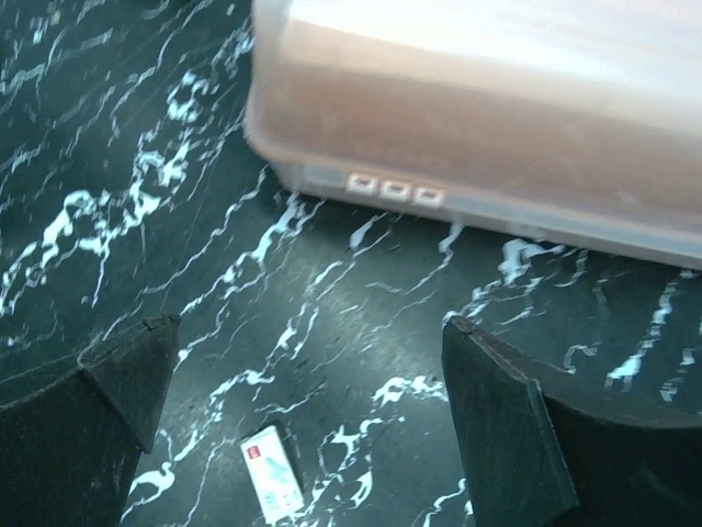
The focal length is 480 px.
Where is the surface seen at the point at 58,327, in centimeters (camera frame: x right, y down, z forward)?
(-22.3, 4.9, 35.1)

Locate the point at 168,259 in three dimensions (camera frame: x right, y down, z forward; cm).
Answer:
(-14.4, -0.3, 36.8)

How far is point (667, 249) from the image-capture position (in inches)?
12.59

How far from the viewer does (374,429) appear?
0.364m

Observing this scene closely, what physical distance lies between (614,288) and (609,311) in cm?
2.0

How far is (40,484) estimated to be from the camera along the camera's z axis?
7.6 cm

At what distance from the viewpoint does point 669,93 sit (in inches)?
8.19

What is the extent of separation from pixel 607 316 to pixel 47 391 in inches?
16.24

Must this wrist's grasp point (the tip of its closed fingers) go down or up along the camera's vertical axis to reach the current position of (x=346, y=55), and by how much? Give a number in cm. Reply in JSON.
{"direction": "up", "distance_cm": 10.7}

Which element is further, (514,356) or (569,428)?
(514,356)

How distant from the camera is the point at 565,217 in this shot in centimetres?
29.6

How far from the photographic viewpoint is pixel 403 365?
1.227 feet

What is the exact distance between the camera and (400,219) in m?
0.393

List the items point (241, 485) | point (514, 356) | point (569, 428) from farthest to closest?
point (241, 485) > point (514, 356) > point (569, 428)

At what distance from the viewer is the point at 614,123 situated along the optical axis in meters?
0.215

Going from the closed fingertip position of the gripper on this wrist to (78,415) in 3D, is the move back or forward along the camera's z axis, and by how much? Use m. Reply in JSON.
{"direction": "back", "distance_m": 0.060}

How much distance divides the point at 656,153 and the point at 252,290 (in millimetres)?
273

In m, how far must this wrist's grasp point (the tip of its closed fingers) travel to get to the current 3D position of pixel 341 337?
0.227

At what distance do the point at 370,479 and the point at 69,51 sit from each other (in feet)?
1.390

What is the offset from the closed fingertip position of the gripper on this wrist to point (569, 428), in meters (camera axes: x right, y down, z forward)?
(0.047, 0.006, -0.077)

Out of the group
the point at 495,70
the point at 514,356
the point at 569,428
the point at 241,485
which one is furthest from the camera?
the point at 241,485

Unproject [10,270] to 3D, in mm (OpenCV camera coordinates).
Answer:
(-264, 6, 354)

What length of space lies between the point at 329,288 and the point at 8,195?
265mm

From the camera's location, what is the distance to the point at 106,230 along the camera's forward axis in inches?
14.43

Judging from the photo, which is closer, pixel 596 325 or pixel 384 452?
pixel 384 452

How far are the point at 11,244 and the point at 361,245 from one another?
27.4 cm

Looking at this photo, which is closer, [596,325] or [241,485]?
[241,485]
